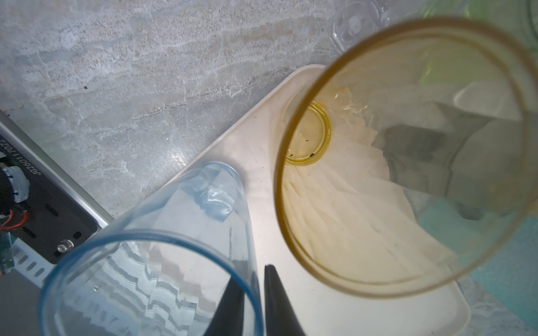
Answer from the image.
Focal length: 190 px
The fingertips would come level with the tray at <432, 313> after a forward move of 9 centimetres.
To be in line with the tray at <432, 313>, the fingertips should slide 24 centimetres right.
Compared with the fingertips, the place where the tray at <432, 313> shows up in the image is lower.
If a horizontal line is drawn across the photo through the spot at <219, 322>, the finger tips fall above it.
